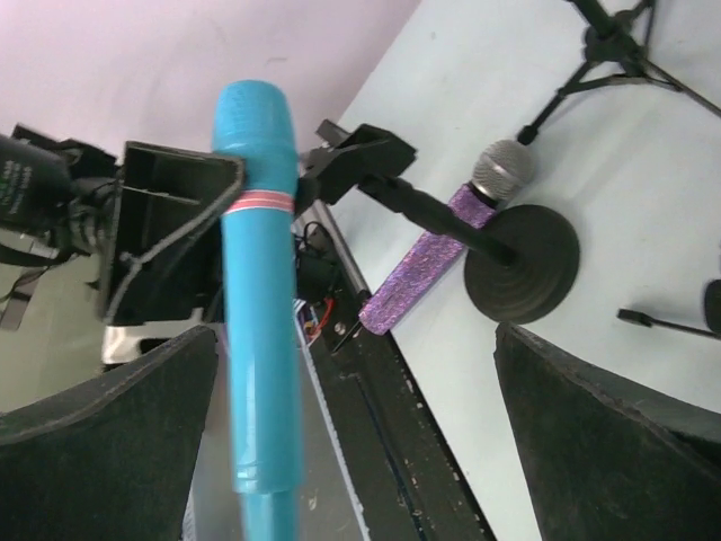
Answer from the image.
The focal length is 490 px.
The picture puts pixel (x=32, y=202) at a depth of 28.7 centimetres.
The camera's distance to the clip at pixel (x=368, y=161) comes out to 28.7 centimetres.
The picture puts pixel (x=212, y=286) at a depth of 31.0 centimetres.
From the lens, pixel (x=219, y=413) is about 78.5 centimetres away.
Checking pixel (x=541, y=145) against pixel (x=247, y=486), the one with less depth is pixel (x=247, y=486).
